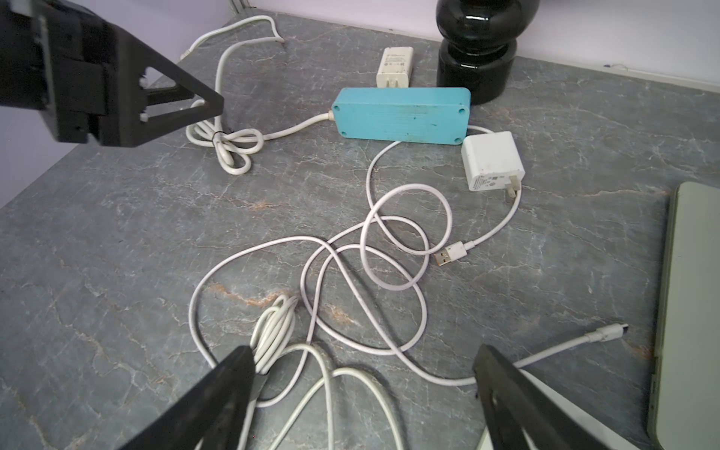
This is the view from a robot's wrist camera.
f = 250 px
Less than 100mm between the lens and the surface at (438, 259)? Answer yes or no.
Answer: no
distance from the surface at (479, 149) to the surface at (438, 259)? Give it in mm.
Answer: 116mm
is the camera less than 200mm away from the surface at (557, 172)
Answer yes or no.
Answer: no
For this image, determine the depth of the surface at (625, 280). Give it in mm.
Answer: 209mm
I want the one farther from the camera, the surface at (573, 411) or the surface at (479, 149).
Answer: the surface at (479, 149)
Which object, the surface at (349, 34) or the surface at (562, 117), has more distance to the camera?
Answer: the surface at (349, 34)
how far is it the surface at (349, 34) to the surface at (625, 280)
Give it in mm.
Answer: 495mm
